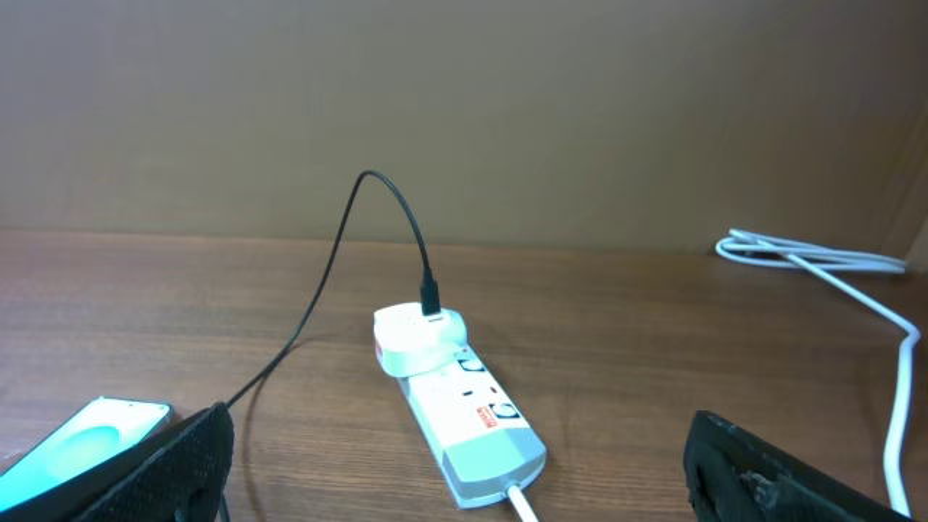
Please find the distance between the phone near (113, 421) and the gripper's fingertips.
About 35.0 centimeters straight-line.

How far left/right must the TCP travel to sit in line with the black connector near (429, 287)?
Looks like 2.4 centimeters to the left.

How far back from the lens is the black connector near (429, 287)?
That's 36.5 centimeters.

